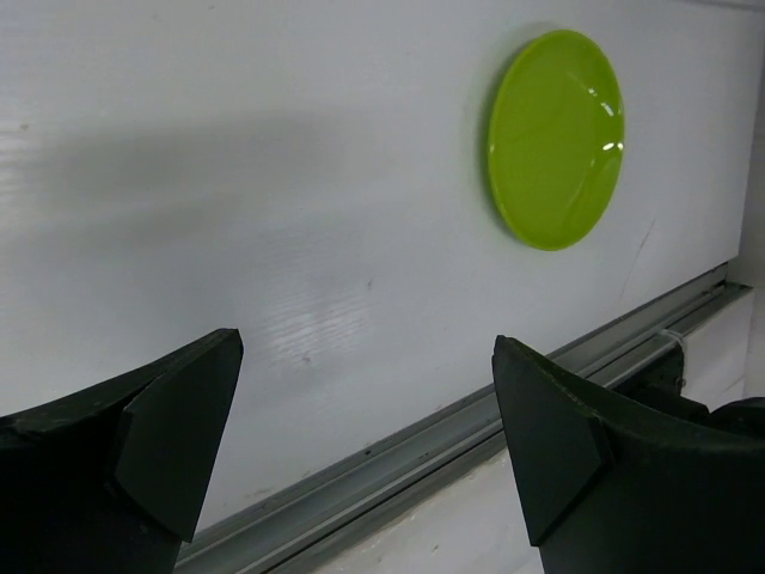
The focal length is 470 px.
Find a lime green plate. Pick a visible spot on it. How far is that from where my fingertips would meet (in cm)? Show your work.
Where the fingertips would meet: at (363, 344), depth ~ 14.9 cm
Lime green plate: at (556, 126), depth ~ 34.5 cm
Forward = object depth - fingertip depth = 34.5 - 14.9 = 19.6 cm
Right of the fingertips ~ 13.4 cm
Down from the fingertips ~ -13.9 cm
Straight-line distance = sqrt(forward**2 + right**2 + down**2) = sqrt(19.6**2 + 13.4**2 + (-13.9)**2) = 27.5 cm
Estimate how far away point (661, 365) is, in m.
0.511
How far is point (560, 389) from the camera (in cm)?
9.6
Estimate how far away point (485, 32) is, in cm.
29.7
